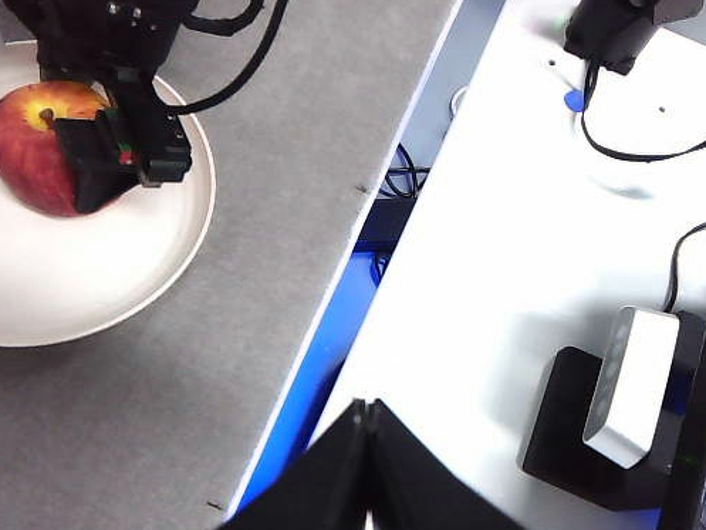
Which one is more distant from the lens: the plate at (x=74, y=290) or the white desk at (x=499, y=304)?

Measured from the camera, the farther of the plate at (x=74, y=290) and the white desk at (x=499, y=304) is the white desk.

Roughly how much farther back than the apple at (x=27, y=147) is the point at (x=632, y=70)? [metres] Round it.

Relative to the apple at (x=27, y=147), the point at (x=632, y=70) is further back by 0.24 m.

farther from camera: the point at (x=43, y=243) than the point at (x=421, y=2)? Yes or no?

no

Estimate how far from the lens the point at (x=695, y=465) is. [metres] Round it.

The distance from the camera to the point at (x=695, y=465) is 0.32 m.

The point at (x=357, y=34) closer than the point at (x=233, y=240)? Yes or no?

no

Quick check: how far is the apple at (x=27, y=147) from the white desk at (x=499, y=304)? [metres] Round it.

From the apple at (x=27, y=147) to the white desk at (x=499, y=304) it is 0.34 m.

Guess how far the point at (x=647, y=411) is from the lens. [metres] Round it.

The point at (x=647, y=411) appears at a camera distance of 0.40 m.

